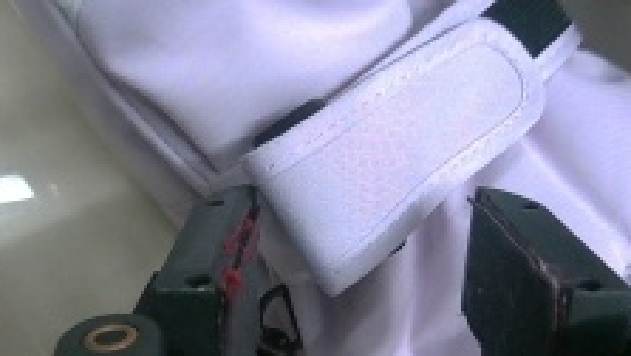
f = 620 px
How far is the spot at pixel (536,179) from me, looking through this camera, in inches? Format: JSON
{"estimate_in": 4.9}
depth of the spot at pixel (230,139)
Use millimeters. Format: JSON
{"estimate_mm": 120}
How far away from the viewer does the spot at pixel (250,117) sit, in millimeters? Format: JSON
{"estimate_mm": 119}
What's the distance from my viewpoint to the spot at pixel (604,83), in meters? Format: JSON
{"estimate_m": 0.146}
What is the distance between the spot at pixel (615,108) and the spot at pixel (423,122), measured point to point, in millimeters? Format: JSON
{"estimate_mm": 53}
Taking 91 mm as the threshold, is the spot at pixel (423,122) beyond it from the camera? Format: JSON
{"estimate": true}
